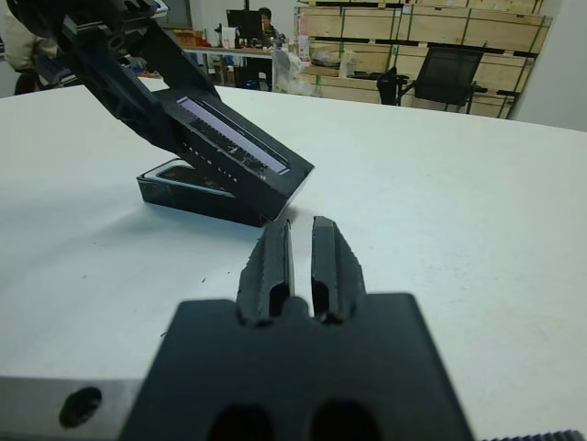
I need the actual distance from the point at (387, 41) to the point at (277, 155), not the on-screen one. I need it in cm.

266.3

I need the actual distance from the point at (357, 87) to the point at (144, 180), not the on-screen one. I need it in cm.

269.9

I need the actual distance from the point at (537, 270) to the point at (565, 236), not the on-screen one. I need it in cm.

7.9

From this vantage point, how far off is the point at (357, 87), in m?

2.496

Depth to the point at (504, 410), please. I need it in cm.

11.4

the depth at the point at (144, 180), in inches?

8.8

